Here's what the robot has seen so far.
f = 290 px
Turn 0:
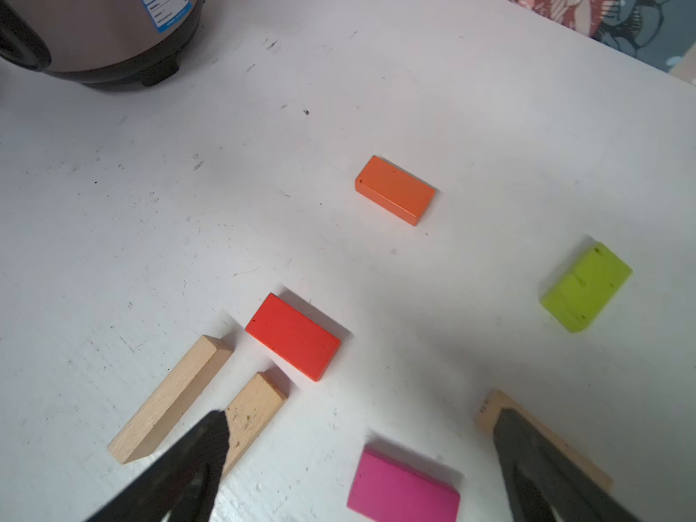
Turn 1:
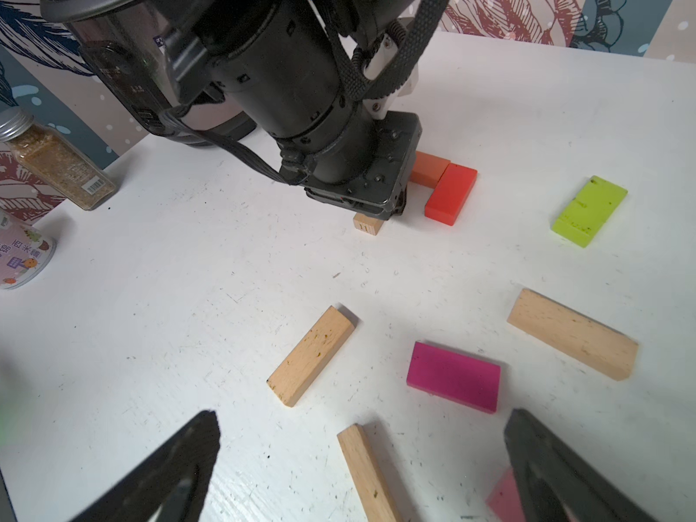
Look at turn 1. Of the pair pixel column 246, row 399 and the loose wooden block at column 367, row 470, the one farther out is pixel column 246, row 399.
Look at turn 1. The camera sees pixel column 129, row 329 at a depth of 30.5 cm.
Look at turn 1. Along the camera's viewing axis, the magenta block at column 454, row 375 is 20.3 cm out.
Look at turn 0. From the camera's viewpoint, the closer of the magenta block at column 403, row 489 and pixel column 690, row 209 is the magenta block at column 403, row 489.
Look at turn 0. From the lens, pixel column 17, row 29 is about 23.5 cm away.
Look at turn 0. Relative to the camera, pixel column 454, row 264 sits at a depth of 22.6 cm.
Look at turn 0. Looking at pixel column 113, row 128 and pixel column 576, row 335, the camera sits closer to pixel column 576, row 335.
